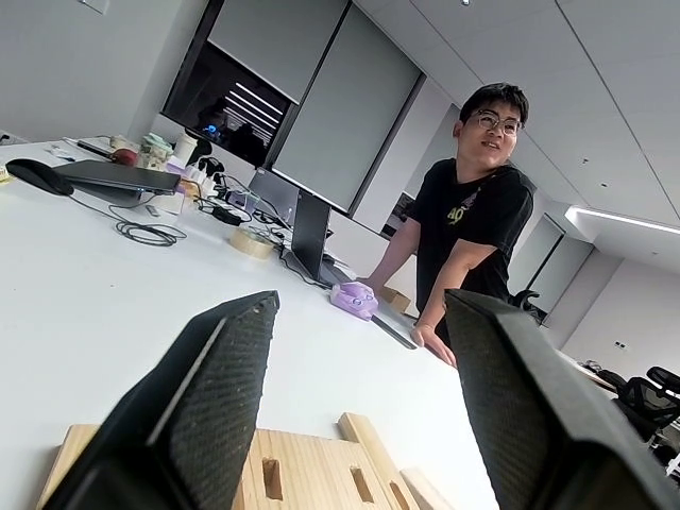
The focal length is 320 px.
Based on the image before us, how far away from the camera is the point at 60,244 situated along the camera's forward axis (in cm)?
43.7

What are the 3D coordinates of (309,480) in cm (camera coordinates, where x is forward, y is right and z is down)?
(26.6, -3.4, 16.7)

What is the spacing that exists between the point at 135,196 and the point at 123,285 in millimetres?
525

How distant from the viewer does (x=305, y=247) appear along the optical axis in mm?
1096

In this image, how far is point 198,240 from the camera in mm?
769

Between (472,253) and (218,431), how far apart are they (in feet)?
3.300

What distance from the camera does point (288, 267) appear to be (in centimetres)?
97.3

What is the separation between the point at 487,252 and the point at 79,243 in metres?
0.958

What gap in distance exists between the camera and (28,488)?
180 mm

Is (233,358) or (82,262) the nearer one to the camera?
(233,358)

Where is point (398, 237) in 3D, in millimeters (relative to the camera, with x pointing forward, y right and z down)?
(1205, 178, -147)

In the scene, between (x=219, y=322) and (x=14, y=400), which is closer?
(x=219, y=322)

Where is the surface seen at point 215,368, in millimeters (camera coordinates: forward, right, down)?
(64, -27, 18)

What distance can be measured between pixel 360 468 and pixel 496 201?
88.0 cm

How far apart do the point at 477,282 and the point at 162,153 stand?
1.077m

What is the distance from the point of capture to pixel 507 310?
76 mm

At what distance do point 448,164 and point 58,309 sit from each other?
110.2 cm

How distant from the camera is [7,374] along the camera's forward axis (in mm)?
236

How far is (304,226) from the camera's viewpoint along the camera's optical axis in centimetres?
112.1

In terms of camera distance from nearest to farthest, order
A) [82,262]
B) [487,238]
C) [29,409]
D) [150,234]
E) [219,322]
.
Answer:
[219,322] < [29,409] < [82,262] < [150,234] < [487,238]

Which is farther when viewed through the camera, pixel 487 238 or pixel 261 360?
pixel 487 238

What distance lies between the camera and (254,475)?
0.802 feet

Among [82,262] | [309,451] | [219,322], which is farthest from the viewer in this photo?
[82,262]
